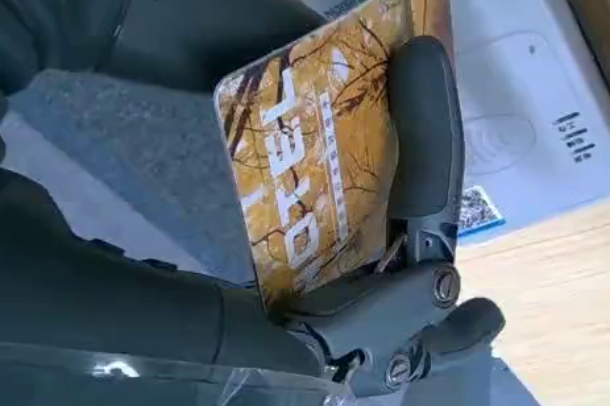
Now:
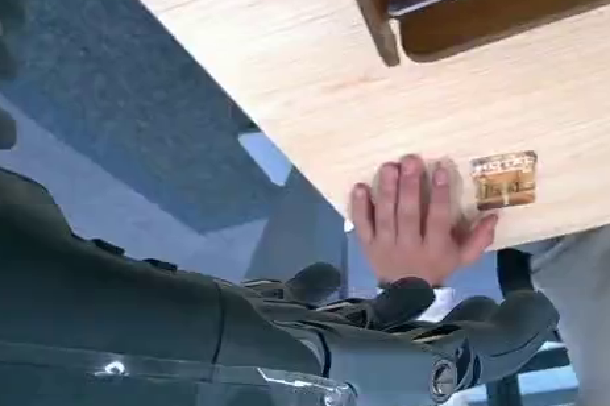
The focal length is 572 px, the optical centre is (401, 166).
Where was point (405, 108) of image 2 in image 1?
out of view
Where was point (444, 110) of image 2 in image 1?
out of view
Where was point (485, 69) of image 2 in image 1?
out of view
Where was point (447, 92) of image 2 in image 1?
out of view
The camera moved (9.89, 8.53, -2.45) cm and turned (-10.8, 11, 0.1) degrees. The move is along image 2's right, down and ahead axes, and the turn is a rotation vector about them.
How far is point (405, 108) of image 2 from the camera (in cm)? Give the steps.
In image 1: out of view, so can't triangulate
Depth by eye ≈ 41.8 cm
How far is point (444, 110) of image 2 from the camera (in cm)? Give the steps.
In image 1: out of view, so can't triangulate
Depth by eye ≈ 42.4 cm
